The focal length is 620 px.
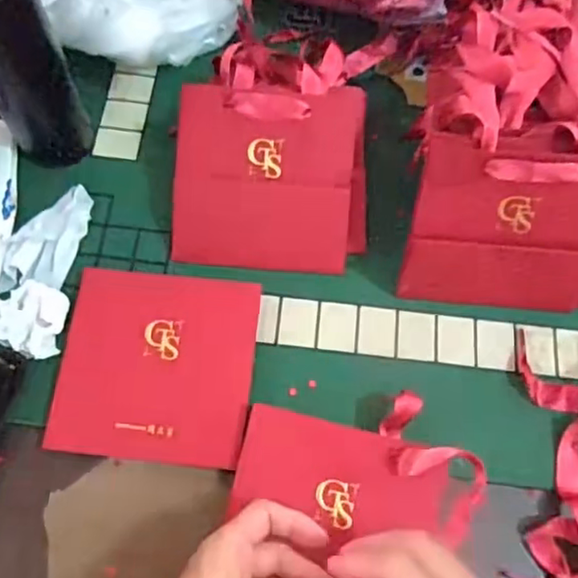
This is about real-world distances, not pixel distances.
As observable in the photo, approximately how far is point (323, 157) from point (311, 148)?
12 millimetres

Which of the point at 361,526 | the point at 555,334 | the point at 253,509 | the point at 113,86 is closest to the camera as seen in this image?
the point at 253,509

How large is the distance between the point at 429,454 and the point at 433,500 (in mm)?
29

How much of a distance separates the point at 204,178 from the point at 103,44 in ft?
0.47

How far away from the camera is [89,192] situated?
1.676ft

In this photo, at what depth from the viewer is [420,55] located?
568 mm

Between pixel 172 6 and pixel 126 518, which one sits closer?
pixel 126 518

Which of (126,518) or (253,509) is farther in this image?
(126,518)

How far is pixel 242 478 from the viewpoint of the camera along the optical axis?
0.42 meters

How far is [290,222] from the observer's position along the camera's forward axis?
0.49 metres

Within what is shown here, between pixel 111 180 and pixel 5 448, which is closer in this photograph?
pixel 5 448

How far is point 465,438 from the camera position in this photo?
468 millimetres

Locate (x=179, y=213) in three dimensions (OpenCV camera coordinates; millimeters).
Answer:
(-88, -60, 490)

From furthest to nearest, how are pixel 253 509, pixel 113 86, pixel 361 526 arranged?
pixel 113 86
pixel 361 526
pixel 253 509

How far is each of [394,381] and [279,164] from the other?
0.19 m

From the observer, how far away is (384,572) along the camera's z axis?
0.32 m

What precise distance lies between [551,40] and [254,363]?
322mm

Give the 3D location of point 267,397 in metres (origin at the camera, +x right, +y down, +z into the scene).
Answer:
(-0.016, 0.080, 0.454)

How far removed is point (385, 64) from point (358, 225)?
173 millimetres

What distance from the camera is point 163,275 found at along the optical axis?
0.49 meters

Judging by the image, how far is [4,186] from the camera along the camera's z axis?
493 mm

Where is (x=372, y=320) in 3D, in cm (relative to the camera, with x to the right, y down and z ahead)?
(6.5, 2.5, 48.7)

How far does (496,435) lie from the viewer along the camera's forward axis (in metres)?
0.47
